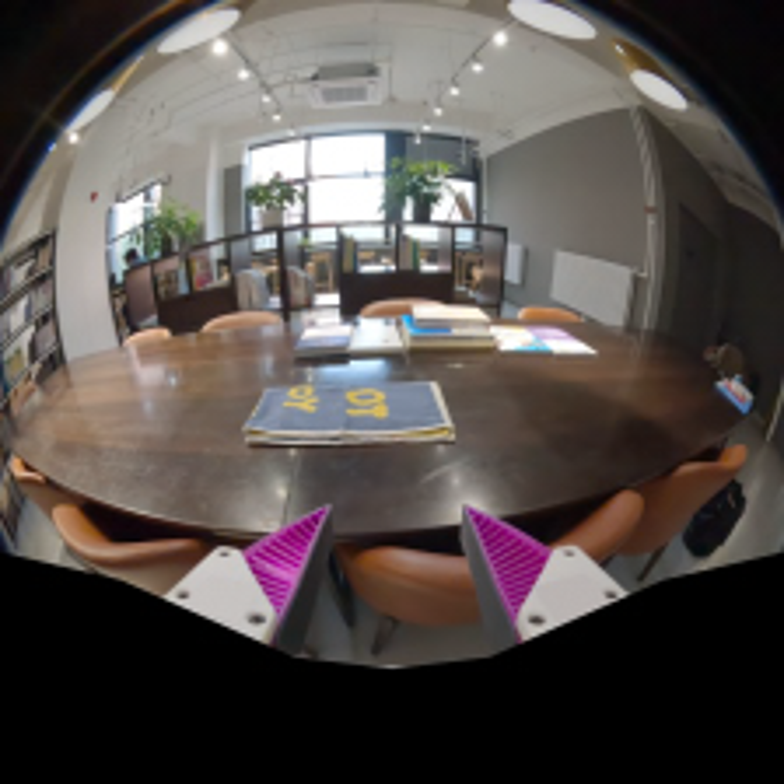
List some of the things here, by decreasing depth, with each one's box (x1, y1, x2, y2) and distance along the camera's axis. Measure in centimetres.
1. green potted plant: [245, 172, 304, 228], 175.1 cm
2. green potted plant: [382, 158, 455, 224], 165.4 cm
3. green potted plant: [133, 200, 200, 259], 161.6 cm
4. brown leather chair: [360, 298, 441, 318], 126.2 cm
5. brown leather chair: [200, 312, 280, 332], 119.4 cm
6. stacked book: [402, 304, 494, 350], 88.3 cm
7. stacked book: [242, 382, 455, 444], 56.5 cm
8. brown leather chair: [336, 490, 644, 654], 31.0 cm

